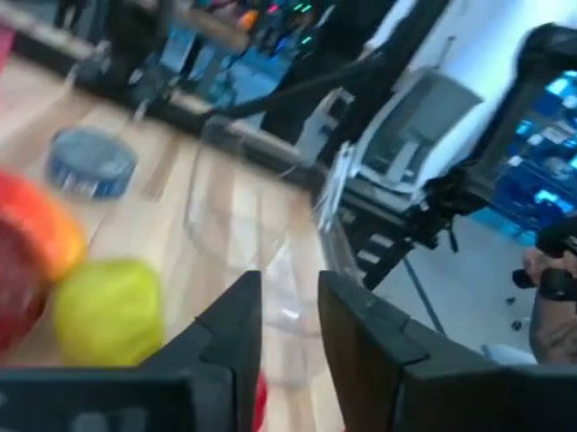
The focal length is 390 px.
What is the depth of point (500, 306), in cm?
299.0
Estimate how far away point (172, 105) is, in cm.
63.4
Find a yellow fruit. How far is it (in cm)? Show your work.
Position in the image: (109, 292)
Opposite edges: (54, 312), (161, 312)
Apparent size = 161 - 54 = 107 px
Physical size ≈ 6.3 cm
Depth = focal length * physical size / apparent size = 390 * 6.3 / 107 = 23.0 cm
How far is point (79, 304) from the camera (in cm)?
22.7
